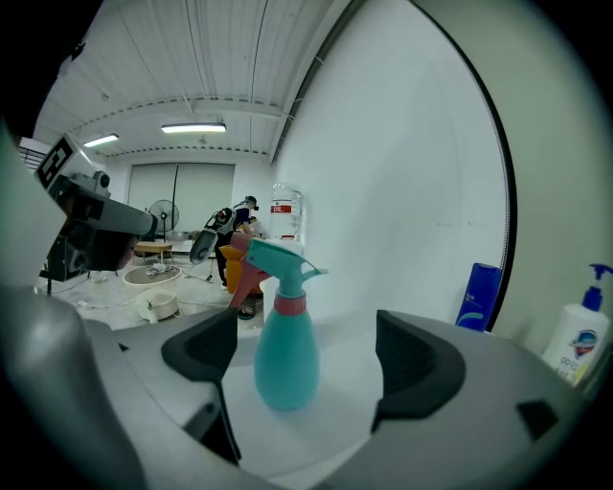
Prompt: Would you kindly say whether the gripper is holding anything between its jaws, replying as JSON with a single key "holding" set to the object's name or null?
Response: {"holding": null}

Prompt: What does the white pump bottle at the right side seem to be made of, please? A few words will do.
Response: It looks like plastic.

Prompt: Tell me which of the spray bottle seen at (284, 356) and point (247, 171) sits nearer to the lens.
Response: the spray bottle seen at (284, 356)

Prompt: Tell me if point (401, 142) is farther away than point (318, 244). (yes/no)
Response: no

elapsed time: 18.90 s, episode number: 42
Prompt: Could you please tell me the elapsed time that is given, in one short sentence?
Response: The elapsed time is 18.90 s.

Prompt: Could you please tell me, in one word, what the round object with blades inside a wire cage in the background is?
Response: Fan

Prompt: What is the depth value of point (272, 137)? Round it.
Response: 2.8 m

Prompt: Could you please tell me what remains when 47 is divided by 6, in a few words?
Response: A remainder of 5.

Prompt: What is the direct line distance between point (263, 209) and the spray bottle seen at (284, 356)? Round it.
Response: 4.0 m

